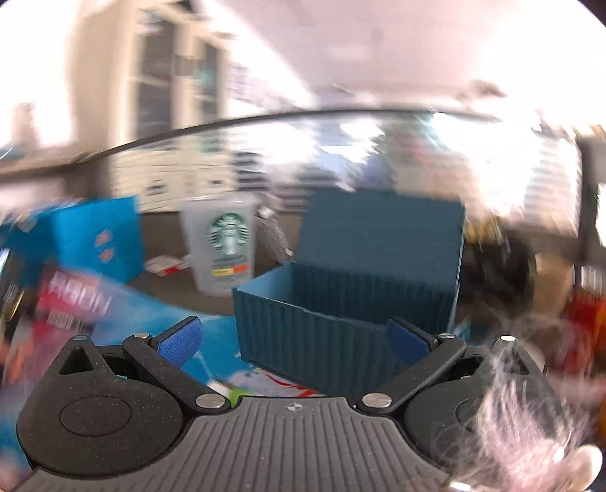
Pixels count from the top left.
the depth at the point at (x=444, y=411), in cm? around 4.9 cm
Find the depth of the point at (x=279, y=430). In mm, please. around 48 mm
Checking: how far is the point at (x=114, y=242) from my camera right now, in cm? around 54.1 cm
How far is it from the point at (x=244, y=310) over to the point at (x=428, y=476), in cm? around 27.5 cm
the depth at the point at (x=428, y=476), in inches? around 1.3 in
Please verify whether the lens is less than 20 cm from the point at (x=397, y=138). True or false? false
